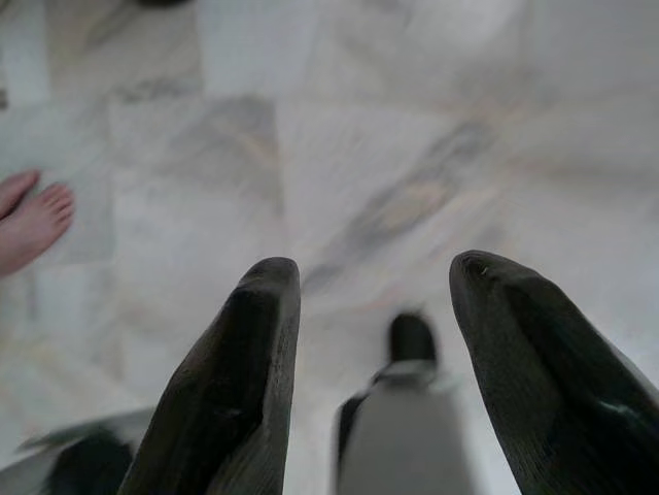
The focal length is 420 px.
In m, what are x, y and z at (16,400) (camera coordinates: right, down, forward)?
(-0.612, 0.300, 0.820)

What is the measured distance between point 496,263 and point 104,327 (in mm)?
839

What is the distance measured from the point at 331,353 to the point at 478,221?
290 millimetres

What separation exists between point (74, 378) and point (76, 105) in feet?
1.742

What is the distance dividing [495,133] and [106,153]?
70.0 centimetres

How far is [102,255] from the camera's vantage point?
78.5 centimetres

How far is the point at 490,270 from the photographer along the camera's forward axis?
0.082 meters

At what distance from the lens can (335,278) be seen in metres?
0.638

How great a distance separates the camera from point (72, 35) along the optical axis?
2.731 feet

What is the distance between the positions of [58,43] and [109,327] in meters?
0.580

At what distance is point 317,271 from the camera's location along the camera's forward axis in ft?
2.119

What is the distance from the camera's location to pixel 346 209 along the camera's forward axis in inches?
25.20

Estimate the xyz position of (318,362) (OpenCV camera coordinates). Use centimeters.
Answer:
(-1.6, 17.6, 63.6)

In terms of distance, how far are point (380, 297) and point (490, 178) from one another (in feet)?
0.761

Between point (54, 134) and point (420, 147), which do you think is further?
point (54, 134)

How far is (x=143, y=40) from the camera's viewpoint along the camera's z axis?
80.8 centimetres

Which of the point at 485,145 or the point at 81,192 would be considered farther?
the point at 81,192

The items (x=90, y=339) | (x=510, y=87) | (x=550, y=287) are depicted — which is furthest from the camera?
(x=90, y=339)

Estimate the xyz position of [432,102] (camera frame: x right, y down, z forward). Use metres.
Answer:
(0.155, -0.214, 0.618)

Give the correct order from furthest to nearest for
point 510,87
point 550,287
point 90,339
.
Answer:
point 90,339 > point 510,87 > point 550,287

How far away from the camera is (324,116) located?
65.8 centimetres

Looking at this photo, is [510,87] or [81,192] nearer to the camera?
[510,87]

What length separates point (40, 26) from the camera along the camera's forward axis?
0.846 metres
